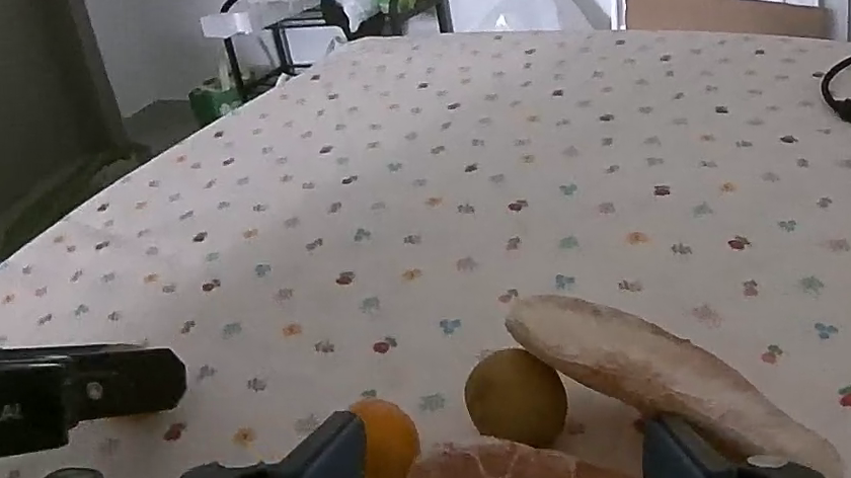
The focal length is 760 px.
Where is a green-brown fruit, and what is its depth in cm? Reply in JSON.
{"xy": [517, 399], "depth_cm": 18.4}
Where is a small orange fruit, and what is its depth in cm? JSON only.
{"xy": [392, 435], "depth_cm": 18.4}
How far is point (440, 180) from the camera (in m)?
0.333
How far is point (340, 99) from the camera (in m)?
0.443
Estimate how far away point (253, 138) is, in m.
0.415
